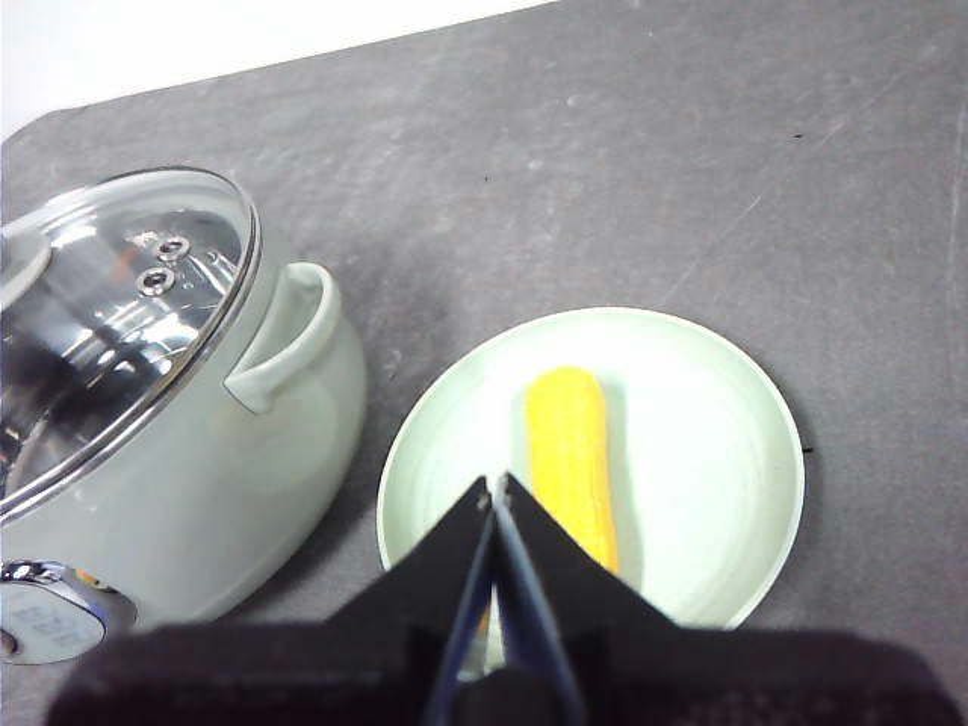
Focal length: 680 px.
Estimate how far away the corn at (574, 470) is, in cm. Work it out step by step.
Real size ≈ 3.7 cm
Opposite edges: (530, 474), (608, 468)
Size in the image = sqrt((608 - 530)^2 + (474 - 468)^2) = 78 px
Distance = focal length * real size / size in the image = 680 * 3.7 / 78 = 32.3 cm
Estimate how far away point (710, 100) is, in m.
0.52
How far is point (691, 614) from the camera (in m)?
0.28
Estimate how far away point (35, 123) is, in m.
0.99
